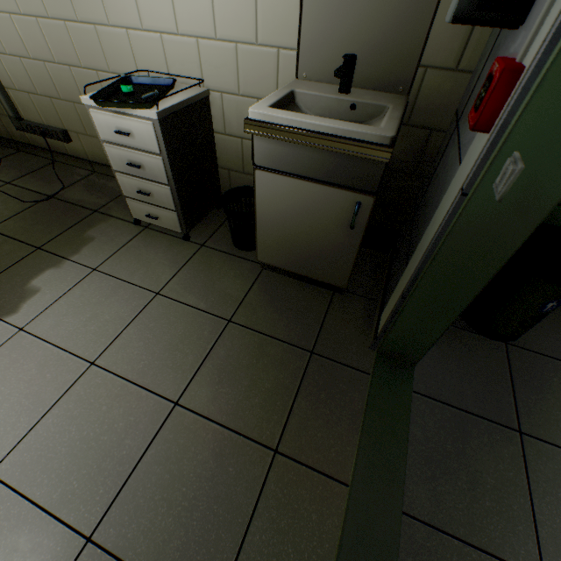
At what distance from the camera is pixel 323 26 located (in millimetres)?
1346

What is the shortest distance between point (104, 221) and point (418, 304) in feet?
7.45

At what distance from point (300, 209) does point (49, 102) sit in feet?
8.19

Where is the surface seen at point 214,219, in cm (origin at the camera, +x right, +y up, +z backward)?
(-54, 49, -227)

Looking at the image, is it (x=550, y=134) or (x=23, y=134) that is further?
(x=23, y=134)

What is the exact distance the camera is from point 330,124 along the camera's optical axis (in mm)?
1069

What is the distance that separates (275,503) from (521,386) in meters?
1.34

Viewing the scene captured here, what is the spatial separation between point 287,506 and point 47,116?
133 inches

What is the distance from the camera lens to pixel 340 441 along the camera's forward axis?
1.22 metres

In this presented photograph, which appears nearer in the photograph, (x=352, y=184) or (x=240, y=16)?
(x=352, y=184)

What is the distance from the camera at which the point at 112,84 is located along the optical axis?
62.2 inches

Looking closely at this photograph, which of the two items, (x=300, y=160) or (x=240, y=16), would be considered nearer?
(x=300, y=160)

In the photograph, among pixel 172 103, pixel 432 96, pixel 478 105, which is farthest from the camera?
pixel 172 103

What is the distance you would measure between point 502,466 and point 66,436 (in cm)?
185

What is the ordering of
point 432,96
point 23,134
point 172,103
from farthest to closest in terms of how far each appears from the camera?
point 23,134, point 172,103, point 432,96

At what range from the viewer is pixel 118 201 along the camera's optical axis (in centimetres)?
238

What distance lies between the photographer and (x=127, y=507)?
1.04 m

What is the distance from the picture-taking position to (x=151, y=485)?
1.09 metres

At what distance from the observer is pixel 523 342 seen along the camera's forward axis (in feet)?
5.27

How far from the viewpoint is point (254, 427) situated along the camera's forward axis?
125 centimetres

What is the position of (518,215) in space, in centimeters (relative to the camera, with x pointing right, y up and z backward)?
(67, 18, -79)

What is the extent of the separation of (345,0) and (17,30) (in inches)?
92.1

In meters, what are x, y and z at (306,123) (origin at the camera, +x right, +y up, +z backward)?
(0.10, 0.61, -1.10)
